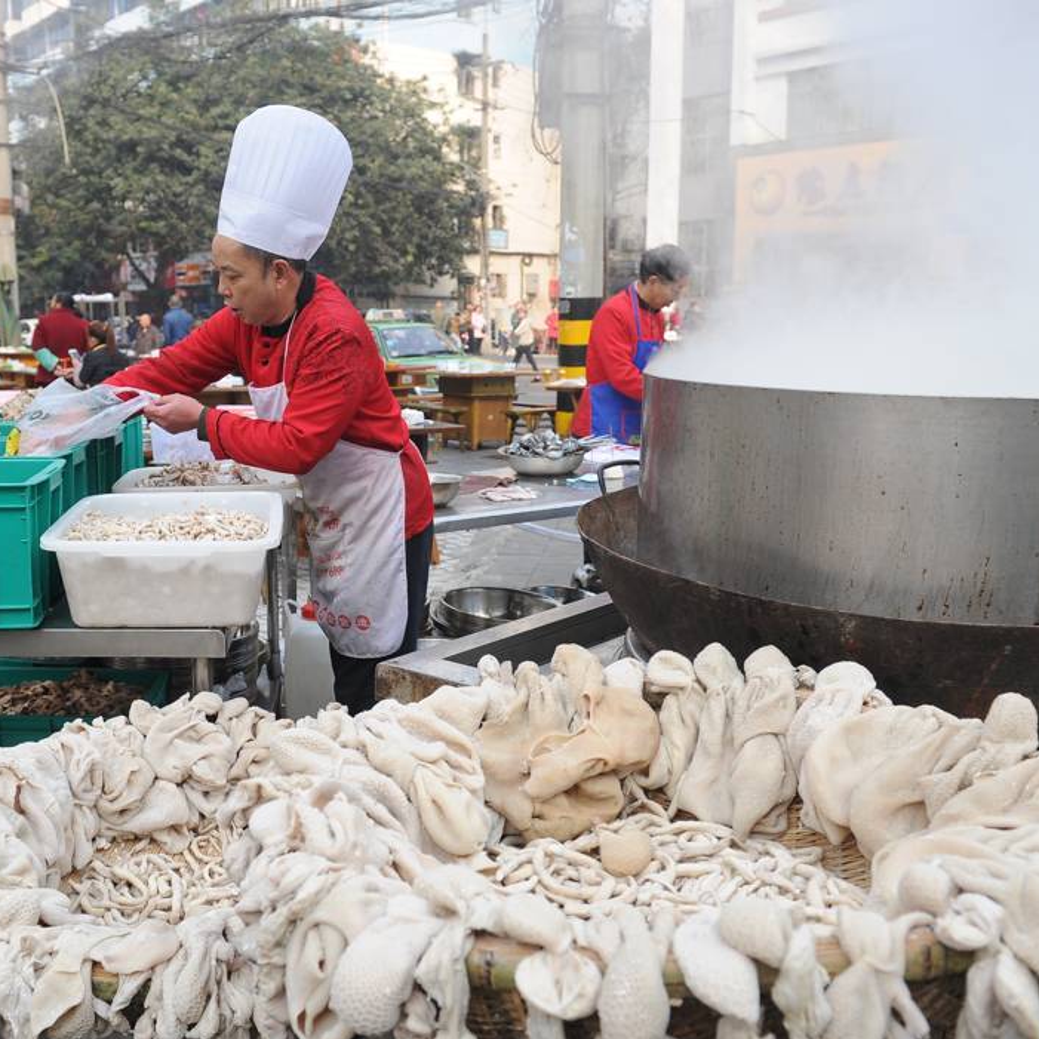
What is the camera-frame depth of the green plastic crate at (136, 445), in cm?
368.4
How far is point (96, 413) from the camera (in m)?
2.885
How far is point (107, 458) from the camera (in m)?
3.318
